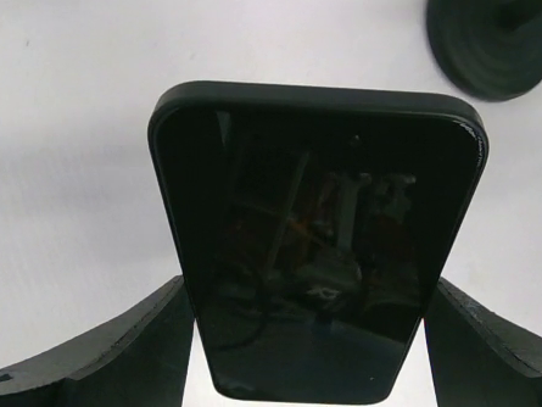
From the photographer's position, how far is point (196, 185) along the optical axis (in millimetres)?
107

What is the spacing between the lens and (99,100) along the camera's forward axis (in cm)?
30.2

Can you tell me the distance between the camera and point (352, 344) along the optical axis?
0.150m

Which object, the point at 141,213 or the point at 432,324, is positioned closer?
the point at 432,324

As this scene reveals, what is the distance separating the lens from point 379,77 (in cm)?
33.4

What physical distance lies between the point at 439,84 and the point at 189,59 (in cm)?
17.6

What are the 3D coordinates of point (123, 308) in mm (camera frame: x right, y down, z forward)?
(-93, 67, 308)

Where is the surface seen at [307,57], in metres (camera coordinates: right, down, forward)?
(0.025, -0.097, 0.325)

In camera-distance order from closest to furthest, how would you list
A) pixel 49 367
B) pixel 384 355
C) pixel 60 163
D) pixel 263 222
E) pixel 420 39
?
pixel 49 367 < pixel 263 222 < pixel 384 355 < pixel 60 163 < pixel 420 39

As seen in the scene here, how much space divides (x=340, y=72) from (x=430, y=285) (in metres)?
0.232

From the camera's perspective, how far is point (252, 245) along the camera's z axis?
120 millimetres

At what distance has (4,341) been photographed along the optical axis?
295 mm

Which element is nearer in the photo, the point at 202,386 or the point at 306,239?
the point at 306,239

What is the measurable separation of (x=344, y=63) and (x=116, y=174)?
0.546 ft

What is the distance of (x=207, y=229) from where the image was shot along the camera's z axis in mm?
117

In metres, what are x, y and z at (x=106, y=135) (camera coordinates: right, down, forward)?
(-0.099, -0.041, 0.303)

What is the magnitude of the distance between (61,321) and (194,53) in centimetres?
18.5

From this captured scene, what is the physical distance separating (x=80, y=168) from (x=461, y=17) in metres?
0.273

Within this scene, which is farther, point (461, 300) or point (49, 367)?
point (461, 300)

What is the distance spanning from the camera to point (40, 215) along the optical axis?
29.7cm

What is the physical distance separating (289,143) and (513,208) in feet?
1.051

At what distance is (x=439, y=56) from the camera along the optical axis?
339mm

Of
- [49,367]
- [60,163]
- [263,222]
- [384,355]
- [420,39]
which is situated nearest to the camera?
[49,367]
